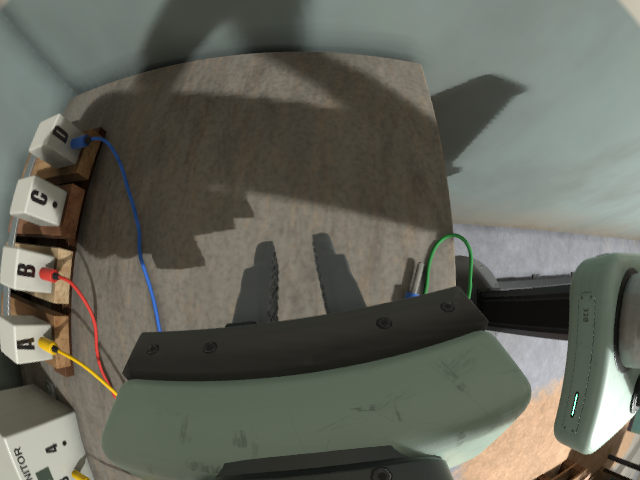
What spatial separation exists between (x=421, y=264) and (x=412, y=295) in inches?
1.18

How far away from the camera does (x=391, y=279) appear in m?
0.231

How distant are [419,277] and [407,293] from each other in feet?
0.060

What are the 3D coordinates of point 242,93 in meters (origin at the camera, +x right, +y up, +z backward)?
(-0.093, 0.176, -0.271)

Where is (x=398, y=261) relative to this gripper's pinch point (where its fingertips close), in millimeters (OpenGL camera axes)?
(88, -13, -72)

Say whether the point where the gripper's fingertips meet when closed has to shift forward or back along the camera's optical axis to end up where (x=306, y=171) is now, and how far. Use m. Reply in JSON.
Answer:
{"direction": "forward", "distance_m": 0.088}

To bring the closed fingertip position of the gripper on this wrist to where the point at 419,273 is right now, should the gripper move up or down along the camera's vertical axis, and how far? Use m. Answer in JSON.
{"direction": "down", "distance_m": 0.023}

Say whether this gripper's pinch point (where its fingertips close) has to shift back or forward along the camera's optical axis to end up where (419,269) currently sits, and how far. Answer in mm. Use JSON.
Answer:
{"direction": "forward", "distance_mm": 61}

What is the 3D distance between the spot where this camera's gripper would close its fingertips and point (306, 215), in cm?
8.4

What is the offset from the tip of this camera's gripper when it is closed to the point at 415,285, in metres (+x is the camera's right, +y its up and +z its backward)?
(0.101, -0.034, -0.058)

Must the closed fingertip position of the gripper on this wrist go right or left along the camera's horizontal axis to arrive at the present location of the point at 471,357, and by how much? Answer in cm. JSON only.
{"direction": "right", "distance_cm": 5.3}

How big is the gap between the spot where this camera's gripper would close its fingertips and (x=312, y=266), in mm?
72

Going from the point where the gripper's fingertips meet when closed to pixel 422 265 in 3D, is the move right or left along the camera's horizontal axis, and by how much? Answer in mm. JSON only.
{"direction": "right", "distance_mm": 108}

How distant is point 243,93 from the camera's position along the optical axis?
0.271 metres

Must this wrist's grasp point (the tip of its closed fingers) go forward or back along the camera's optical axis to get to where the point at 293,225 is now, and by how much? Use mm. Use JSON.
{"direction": "forward", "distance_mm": 76}

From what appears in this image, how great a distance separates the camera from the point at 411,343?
2.42 inches

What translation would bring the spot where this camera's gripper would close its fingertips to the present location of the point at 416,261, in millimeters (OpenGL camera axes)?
(107, -13, -72)

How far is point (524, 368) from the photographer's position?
989mm

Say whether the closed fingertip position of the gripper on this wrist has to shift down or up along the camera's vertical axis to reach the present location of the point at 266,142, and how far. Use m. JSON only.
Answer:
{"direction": "up", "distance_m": 0.109}
